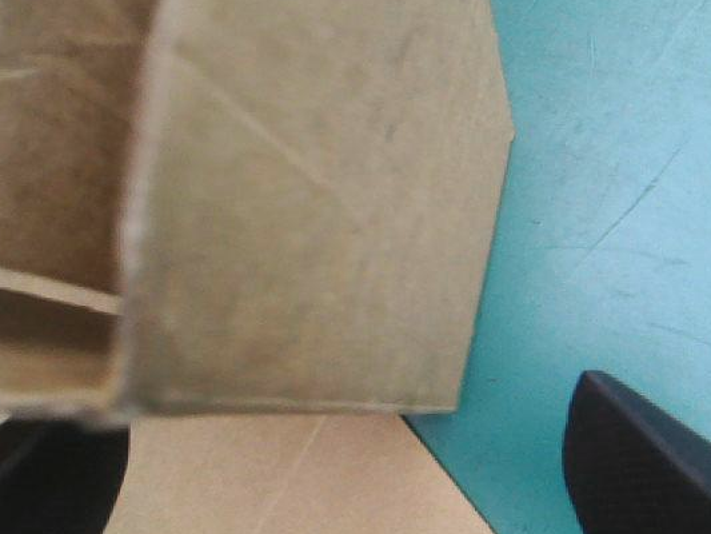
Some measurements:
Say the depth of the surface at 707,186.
Around 21.2 cm
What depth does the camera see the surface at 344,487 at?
Around 23.3 cm
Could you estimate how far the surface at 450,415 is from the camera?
Around 22.6 cm
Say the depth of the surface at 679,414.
Around 20.6 cm
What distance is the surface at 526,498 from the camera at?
Around 21.6 cm
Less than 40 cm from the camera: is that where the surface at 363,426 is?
Yes
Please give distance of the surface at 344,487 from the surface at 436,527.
Around 3.3 cm
